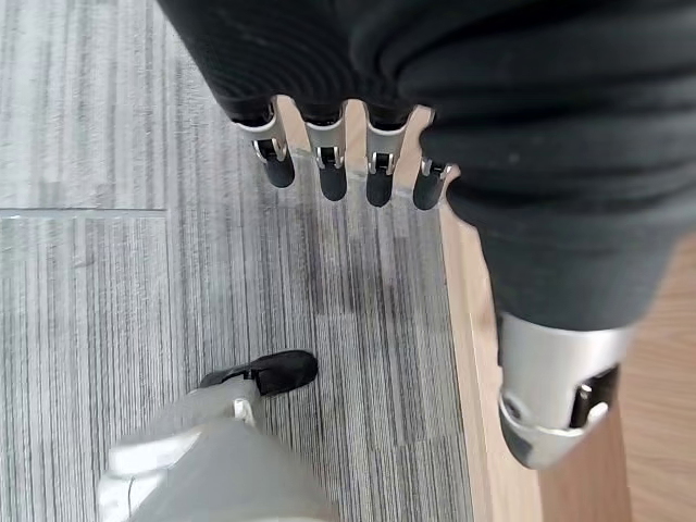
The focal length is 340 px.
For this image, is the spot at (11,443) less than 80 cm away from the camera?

yes

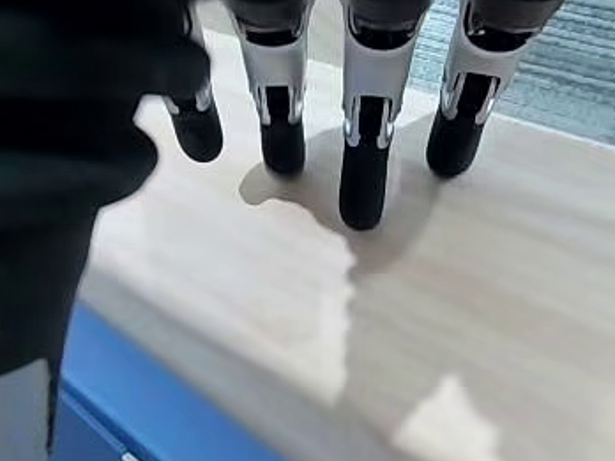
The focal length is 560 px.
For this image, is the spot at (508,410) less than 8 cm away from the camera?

no

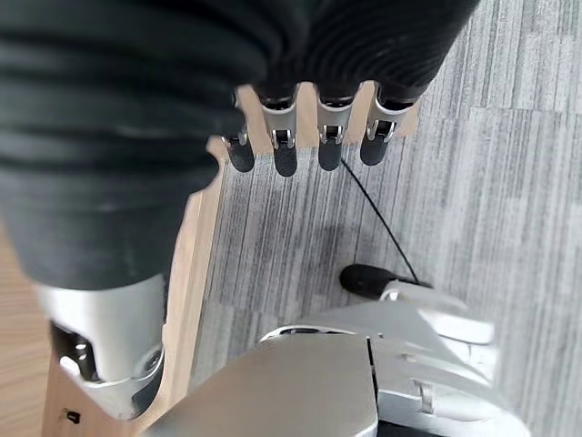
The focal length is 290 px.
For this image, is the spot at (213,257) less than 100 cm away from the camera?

yes

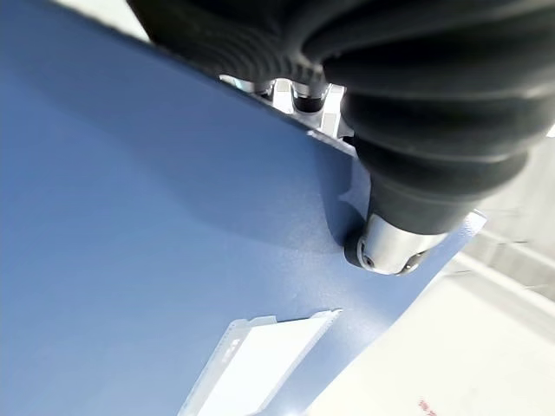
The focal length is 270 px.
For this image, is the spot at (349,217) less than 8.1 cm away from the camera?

no

